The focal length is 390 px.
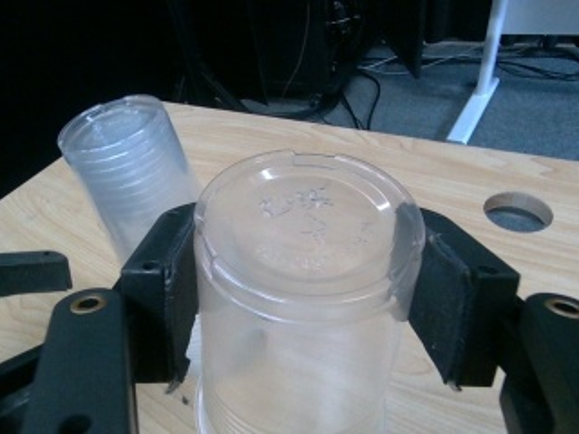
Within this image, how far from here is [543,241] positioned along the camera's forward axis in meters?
0.318

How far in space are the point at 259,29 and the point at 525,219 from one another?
130.6 centimetres

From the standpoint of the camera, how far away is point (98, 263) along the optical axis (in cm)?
36.8

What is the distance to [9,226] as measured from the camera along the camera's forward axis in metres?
0.433

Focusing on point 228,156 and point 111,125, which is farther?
point 228,156

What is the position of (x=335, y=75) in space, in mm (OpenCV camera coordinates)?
(197, -616, 1721)

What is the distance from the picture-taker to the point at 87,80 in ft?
4.295

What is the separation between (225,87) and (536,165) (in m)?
1.365

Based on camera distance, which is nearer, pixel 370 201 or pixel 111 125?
pixel 370 201

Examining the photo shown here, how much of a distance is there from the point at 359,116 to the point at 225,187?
5.445ft

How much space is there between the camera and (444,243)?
0.086 metres

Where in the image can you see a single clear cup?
[303,290]

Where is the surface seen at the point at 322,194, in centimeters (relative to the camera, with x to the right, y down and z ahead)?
(0.8, -0.5, 9.5)

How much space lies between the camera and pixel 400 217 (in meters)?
0.090

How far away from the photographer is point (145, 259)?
0.074m

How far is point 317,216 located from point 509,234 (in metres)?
0.292

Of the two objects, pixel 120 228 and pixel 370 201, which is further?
pixel 120 228

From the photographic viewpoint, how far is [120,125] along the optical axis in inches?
6.54
